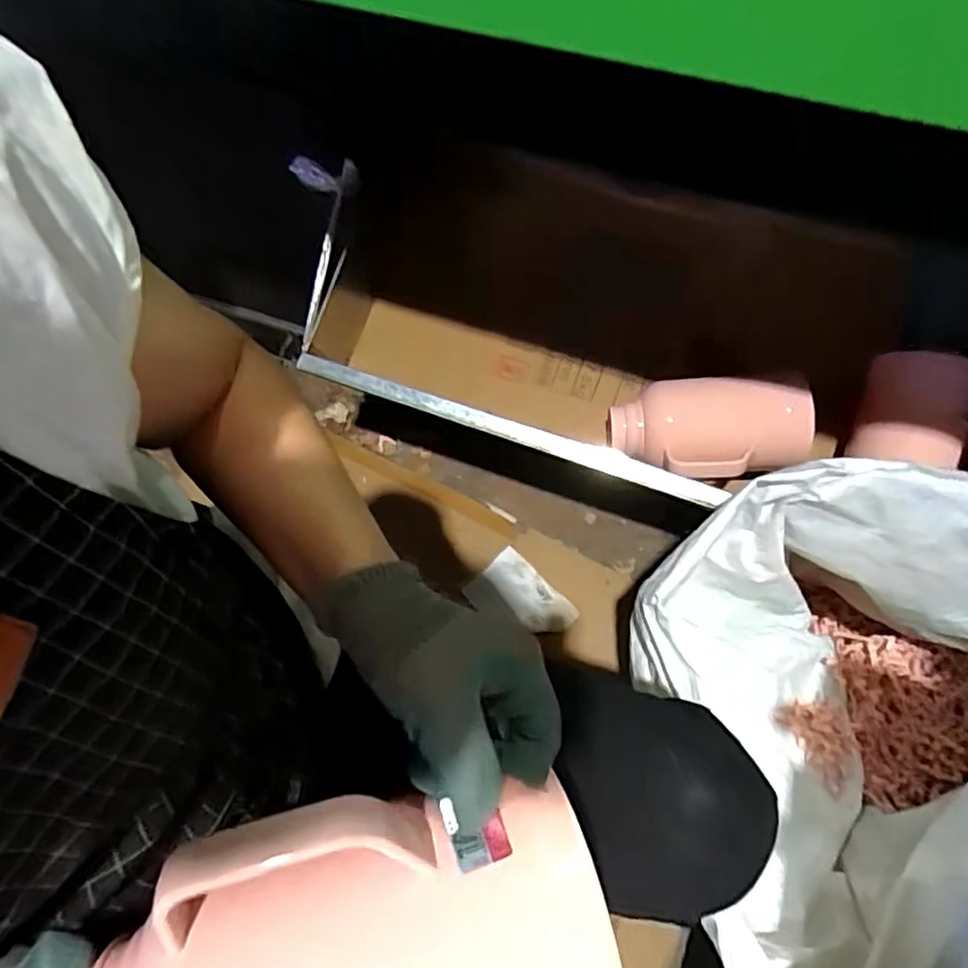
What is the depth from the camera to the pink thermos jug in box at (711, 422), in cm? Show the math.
Edge pixels: (607, 429), (815, 429)
Physical span across the line of sight ≈ 25.2 cm
Span in pixels = 815 − 607 = 208 px
Focal length ≈ 620 px
Depth = focal length × physical span ÷ span in pixels = 620 × 25.2 ÷ 208 = 75.1 cm
